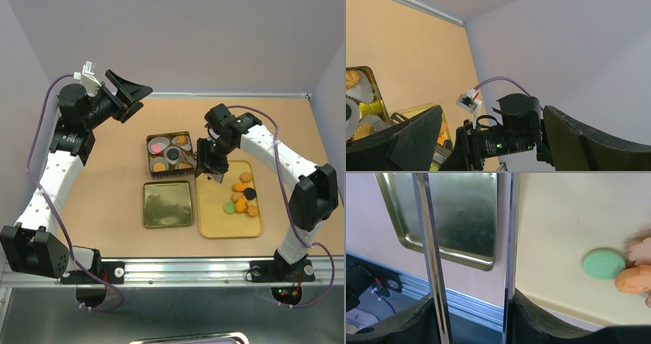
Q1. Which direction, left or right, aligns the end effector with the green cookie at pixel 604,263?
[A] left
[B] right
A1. [B] right

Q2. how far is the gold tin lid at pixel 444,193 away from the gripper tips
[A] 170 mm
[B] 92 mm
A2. [A] 170 mm

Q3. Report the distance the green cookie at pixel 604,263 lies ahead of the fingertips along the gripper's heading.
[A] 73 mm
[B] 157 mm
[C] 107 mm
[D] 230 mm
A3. [A] 73 mm

